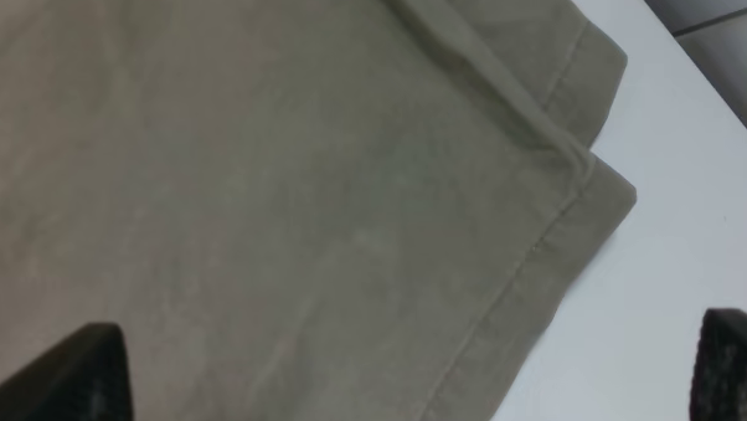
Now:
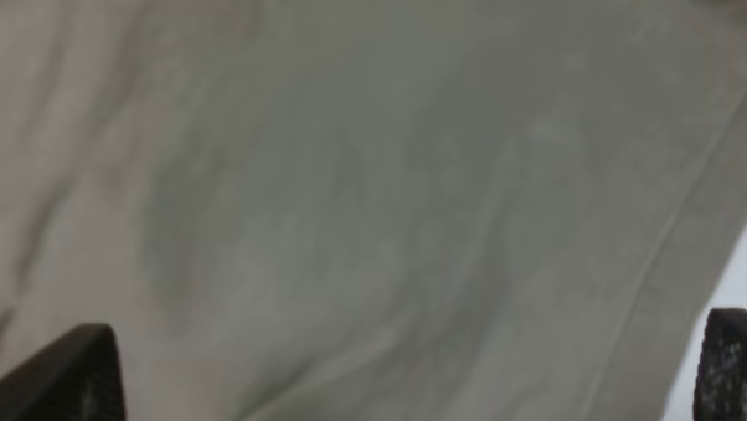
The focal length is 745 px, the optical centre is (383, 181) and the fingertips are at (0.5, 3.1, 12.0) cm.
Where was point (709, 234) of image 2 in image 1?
[498, 355]
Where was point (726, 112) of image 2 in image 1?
[525, 247]
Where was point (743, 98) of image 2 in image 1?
[541, 236]
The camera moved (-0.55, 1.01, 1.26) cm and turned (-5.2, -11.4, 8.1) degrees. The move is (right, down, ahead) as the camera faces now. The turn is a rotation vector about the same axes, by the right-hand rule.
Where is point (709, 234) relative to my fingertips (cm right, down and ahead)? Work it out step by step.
In image 1: (498, 355)
Lens distortion: small, but the point shifts too little to triangulate reliably
Depth by eye ≈ 23.4 cm
Right of the camera ≈ 10.1 cm
Down from the camera ≈ 1.6 cm
Offset = (right, down, depth) − fingertips = (10.1, 1.6, 23.4) − (0.5, 3.1, 12.0) = (9.6, -1.5, 11.4) cm
Between the fingers? no
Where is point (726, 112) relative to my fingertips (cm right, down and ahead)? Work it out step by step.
In image 1: (525, 247)
Lens distortion: small, but the point shifts too little to triangulate reliably
Depth by eye ≈ 24.0 cm
Right of the camera ≈ 10.9 cm
Down from the camera ≈ -2.2 cm
Offset = (right, down, depth) − fingertips = (10.9, -2.2, 24.0) − (0.5, 3.1, 12.0) = (10.4, -5.3, 12.0) cm
Between the fingers? no
